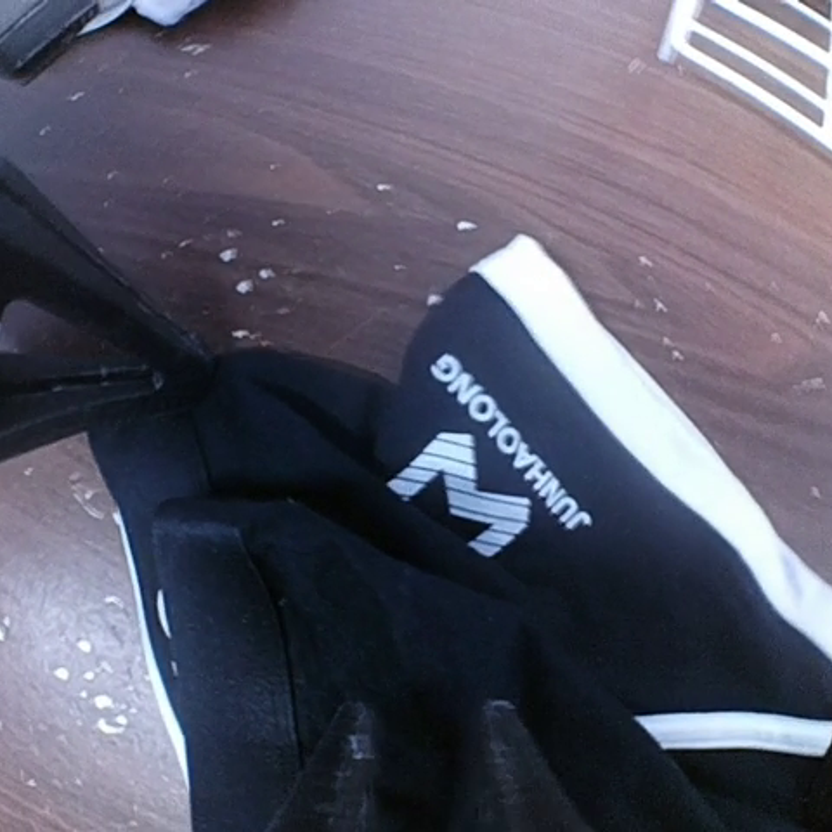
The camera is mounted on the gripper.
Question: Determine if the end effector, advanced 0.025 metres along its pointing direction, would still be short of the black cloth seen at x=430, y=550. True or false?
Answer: True

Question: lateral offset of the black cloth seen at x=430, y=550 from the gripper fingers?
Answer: 0.002 metres to the right

